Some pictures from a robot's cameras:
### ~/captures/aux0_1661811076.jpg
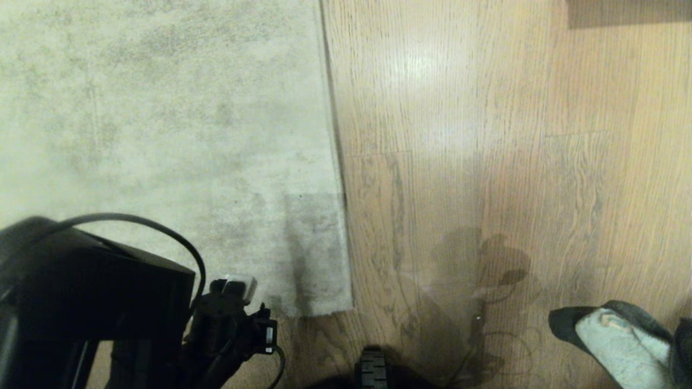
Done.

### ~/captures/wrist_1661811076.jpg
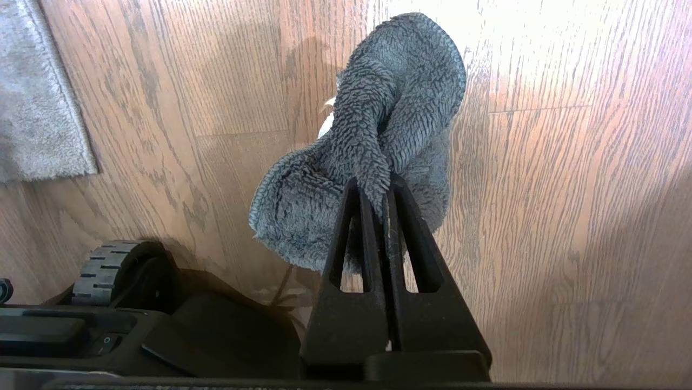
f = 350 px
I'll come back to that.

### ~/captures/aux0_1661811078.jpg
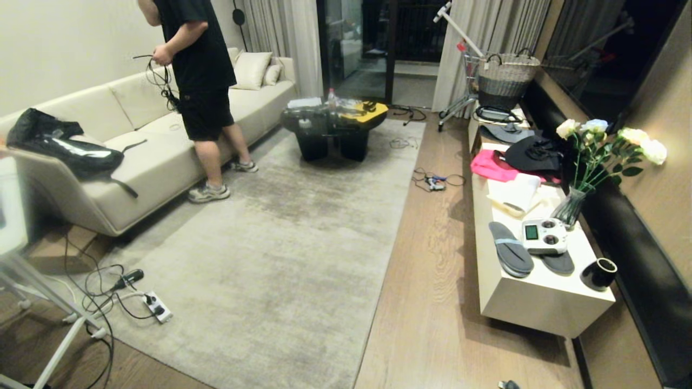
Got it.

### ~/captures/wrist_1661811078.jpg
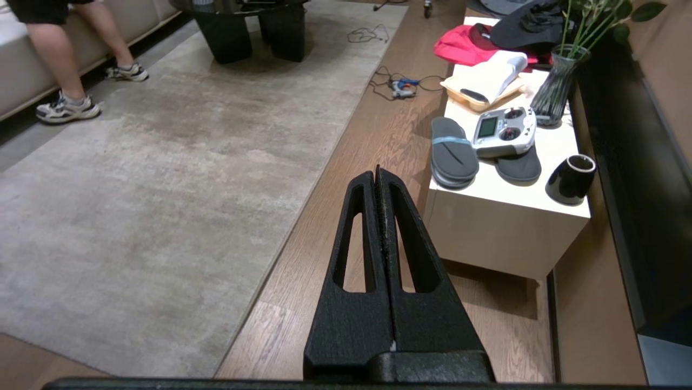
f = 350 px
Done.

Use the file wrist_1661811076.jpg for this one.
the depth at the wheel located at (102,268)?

17.1 inches

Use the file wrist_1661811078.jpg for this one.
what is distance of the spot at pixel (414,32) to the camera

98.0 inches

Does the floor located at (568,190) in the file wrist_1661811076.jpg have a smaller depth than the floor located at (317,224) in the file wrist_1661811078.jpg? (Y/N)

Y

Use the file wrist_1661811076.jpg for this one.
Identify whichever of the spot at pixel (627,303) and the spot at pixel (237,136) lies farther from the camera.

The spot at pixel (627,303)

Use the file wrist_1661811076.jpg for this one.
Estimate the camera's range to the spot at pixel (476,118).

17.5 inches

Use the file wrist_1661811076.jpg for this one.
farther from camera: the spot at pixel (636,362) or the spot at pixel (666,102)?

The spot at pixel (636,362)

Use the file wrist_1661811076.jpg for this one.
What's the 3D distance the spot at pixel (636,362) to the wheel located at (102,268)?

34.2 inches

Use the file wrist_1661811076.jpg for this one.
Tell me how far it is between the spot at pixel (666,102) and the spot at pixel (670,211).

6.5 inches

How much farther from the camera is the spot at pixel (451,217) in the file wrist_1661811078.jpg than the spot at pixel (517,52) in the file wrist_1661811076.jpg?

21.0 inches

